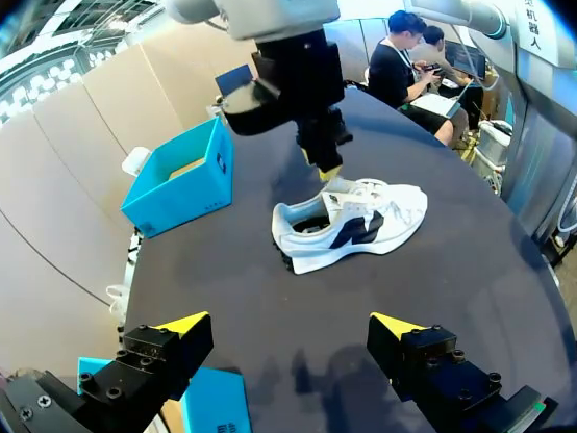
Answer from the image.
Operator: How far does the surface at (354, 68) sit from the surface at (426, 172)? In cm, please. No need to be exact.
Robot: That's roughly 200cm.
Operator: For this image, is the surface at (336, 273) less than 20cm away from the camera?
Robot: No.
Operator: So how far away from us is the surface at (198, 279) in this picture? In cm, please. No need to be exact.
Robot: Its depth is about 43cm.
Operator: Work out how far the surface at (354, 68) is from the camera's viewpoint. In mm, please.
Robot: That's 1817mm.
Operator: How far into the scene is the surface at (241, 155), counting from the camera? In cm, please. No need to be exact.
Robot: Around 74cm.
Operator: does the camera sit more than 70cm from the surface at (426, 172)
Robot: No.
